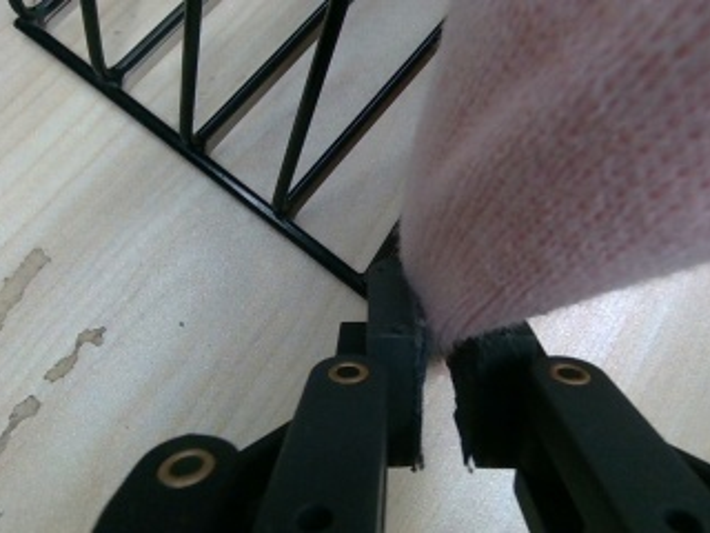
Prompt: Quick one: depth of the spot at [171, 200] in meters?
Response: 0.142m

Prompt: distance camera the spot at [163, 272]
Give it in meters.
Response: 0.138m

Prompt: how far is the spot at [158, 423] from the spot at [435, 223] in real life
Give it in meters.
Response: 0.097m

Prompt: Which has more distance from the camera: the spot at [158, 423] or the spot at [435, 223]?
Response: the spot at [158, 423]

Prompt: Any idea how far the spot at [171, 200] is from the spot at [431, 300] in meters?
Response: 0.090m

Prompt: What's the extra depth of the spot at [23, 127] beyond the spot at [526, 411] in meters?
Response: 0.072m

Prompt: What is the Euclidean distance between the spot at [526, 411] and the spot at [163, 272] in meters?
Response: 0.105m

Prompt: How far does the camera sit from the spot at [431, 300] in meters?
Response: 0.087m

